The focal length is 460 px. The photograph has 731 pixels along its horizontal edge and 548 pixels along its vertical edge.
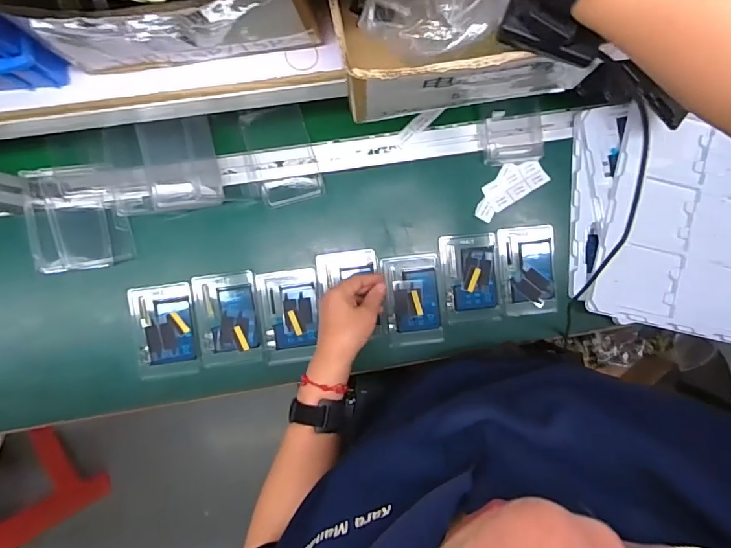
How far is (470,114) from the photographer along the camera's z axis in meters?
0.68

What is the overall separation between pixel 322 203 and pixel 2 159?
0.39 meters

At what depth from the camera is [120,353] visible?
2.240 ft

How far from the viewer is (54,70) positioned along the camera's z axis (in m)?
0.43

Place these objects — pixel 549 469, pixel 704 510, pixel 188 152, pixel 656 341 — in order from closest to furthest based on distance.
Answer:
pixel 704 510 → pixel 549 469 → pixel 188 152 → pixel 656 341

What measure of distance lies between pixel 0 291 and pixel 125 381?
20.5 cm

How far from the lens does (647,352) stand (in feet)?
3.23

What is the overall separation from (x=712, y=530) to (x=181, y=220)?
665 millimetres

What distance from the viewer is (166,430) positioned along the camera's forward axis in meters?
1.65

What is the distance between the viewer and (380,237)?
681 millimetres

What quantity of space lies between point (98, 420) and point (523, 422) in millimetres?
1473

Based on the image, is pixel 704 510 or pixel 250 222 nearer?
pixel 704 510

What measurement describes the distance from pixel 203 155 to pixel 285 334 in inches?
10.57

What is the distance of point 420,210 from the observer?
2.224ft

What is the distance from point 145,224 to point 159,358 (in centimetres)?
18.9

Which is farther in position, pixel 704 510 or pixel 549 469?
pixel 549 469

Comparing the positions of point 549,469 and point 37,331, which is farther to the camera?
point 37,331

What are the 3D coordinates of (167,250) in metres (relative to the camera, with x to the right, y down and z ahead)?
(-0.277, -0.034, 0.681)

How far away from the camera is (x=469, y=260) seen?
674 mm

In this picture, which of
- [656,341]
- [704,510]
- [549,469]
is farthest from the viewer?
[656,341]

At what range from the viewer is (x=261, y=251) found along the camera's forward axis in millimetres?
675

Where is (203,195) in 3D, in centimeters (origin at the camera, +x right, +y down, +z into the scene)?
(-21.7, -10.6, 64.9)

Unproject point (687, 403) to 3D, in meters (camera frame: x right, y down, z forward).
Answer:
(0.177, 0.071, 0.240)
